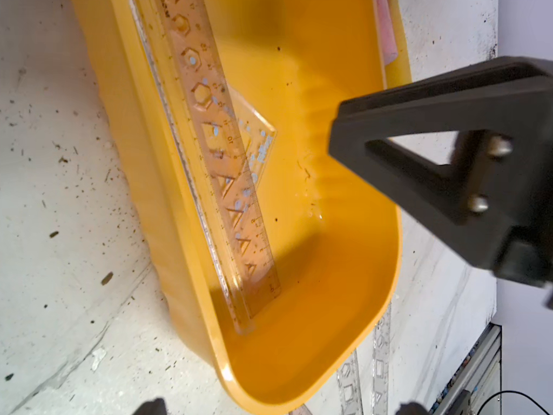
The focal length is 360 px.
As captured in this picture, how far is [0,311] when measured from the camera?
15.4 cm

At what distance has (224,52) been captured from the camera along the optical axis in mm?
223

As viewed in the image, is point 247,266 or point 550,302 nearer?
point 550,302

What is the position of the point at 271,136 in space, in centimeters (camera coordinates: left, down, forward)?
(0.3, -4.5, 25.2)

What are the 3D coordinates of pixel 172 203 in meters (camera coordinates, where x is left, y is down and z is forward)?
(0.038, -0.001, 0.133)

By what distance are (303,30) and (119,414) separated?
0.246 meters

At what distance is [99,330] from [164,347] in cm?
3.9

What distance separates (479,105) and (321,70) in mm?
146

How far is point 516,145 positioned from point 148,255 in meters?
0.174

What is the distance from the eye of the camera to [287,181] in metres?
0.265

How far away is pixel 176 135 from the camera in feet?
0.659

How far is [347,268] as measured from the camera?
264 millimetres

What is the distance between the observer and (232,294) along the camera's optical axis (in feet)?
0.746

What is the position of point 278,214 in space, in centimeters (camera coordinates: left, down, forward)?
(-0.2, 0.5, 26.0)

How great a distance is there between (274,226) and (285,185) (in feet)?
0.097

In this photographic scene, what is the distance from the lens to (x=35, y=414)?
0.536ft

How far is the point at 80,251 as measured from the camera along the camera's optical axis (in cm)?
17.5

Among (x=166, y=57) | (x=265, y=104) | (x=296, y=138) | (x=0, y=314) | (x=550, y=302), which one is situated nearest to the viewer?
(x=550, y=302)

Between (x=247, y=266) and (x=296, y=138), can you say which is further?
(x=296, y=138)

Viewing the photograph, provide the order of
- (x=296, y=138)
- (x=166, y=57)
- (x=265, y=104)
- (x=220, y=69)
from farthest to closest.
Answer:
(x=296, y=138)
(x=265, y=104)
(x=220, y=69)
(x=166, y=57)

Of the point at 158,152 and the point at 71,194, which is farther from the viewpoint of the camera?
the point at 71,194

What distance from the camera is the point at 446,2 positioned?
1.513ft

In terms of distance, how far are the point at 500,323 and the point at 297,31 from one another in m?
0.731
